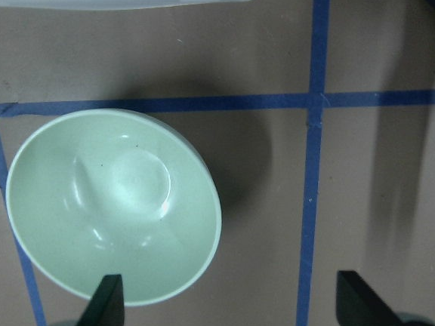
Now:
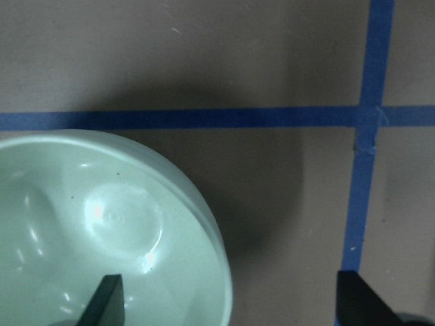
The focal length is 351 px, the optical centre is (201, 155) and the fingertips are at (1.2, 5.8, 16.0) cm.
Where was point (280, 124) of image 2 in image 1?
[254, 107]
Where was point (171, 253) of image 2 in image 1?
[177, 204]
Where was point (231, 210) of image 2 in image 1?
[220, 173]
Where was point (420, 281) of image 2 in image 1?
[361, 224]
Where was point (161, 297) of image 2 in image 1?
[169, 239]
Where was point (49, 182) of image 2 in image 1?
[85, 154]
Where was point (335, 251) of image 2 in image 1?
[298, 202]
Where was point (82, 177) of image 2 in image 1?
[109, 149]
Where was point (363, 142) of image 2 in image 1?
[313, 119]
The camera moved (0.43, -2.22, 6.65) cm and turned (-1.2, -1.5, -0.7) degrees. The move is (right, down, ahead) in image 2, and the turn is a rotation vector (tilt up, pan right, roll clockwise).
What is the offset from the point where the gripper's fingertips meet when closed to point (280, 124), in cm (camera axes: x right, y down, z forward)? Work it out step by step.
In image 1: (254, 107)
Lens distortion: small
Without the rotation = (254, 107) rotated by (1.2, 1.5, 0.7) degrees = (264, 100)
Disparity in y = 100 - 124 = -24 px
Pixels from centre = 100 - 155 = -55 px
Depth = (focal length * move down - pixels from centre * move ahead) / disparity = (351 * (-2.22) - (-55) * 6.65) / (-24) = (-779.22 - (-365.75)) / (-24) = -413.47 / (-24) = 17.2 cm
Right of the camera = (x - centre x) * depth / focal length = (280 - 201) * 17.2 / 351 = 3.9 cm
Down from the camera = (y - centre y) * depth / focal length = (124 - 155) * 17.2 / 351 = -1.5 cm
From the fingertips = (right, down, depth) - fingertips = (3.9, -1.5, 17.2) - (1.2, 5.8, 16.0) = (2.7, -7.3, 1.2) cm
Is that point where the fingertips would close? no
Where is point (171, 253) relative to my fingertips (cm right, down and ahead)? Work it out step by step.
In image 1: (177, 204)
Lens distortion: small
Without the rotation = (177, 204) rotated by (1.2, 1.5, 0.7) degrees = (186, 196)
Disparity in y = 196 - 253 = -57 px
Pixels from centre = 196 - 155 = 41 px
Depth = (focal length * move down - pixels from centre * move ahead) / disparity = (351 * (-2.22) - 41 * 6.65) / (-57) = (-779.22 - 272.65) / (-57) = -1051.87 / (-57) = 18.5 cm
Right of the camera = (x - centre x) * depth / focal length = (171 - 201) * 18.5 / 351 = -1.6 cm
Down from the camera = (y - centre y) * depth / focal length = (253 - 155) * 18.5 / 351 = 5.2 cm
From the fingertips = (right, down, depth) - fingertips = (-1.6, 5.2, 18.5) - (1.2, 5.8, 16.0) = (-2.8, -0.6, 2.5) cm
Is that point where the fingertips would close? no
